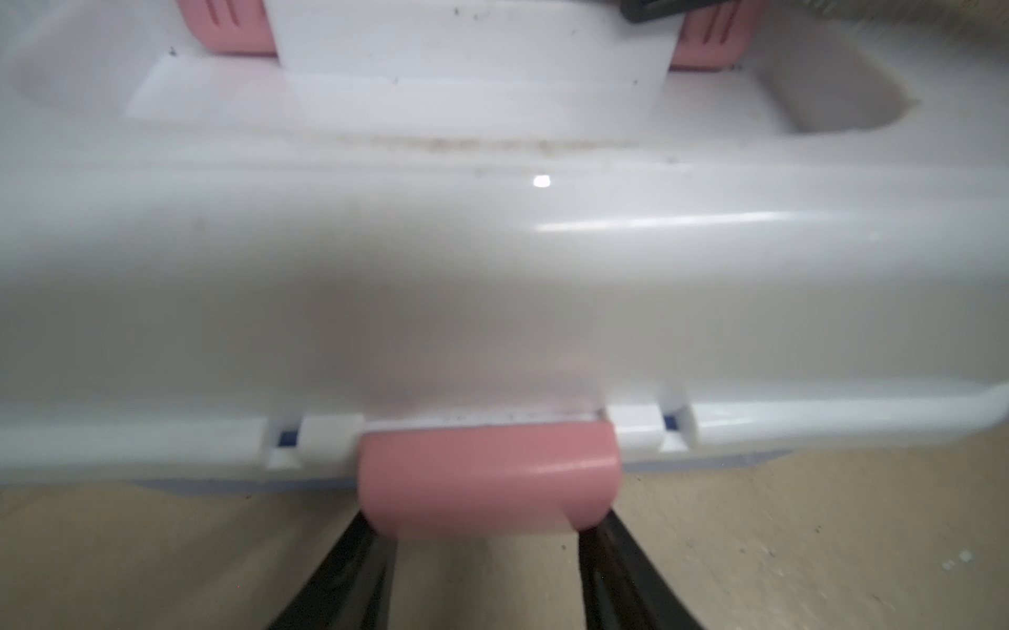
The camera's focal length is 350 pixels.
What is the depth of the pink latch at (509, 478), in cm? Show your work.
True size ≈ 4.8 cm
Endpoints: (358, 489), (622, 471)
Size in the image = √((622 - 358)² + (489 - 471)²) = 265 px
Distance from the camera = focal length · true size / size in the image = 350 · 4.8 / 265 = 6.3 cm
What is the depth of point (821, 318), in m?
0.05
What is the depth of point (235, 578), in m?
0.12
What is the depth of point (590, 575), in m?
0.07
